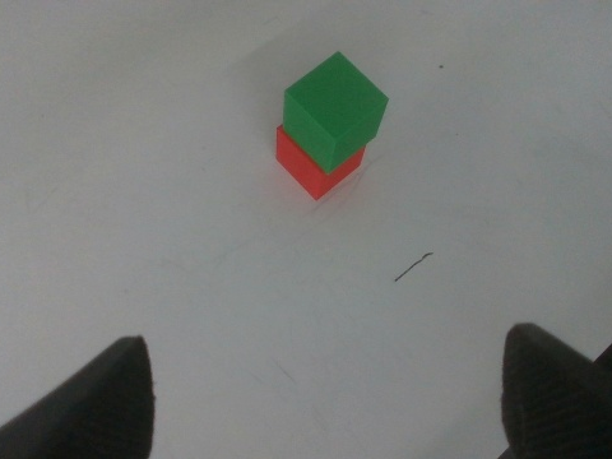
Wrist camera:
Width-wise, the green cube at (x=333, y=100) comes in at 62 mm.
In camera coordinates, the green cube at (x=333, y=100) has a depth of 357 mm.
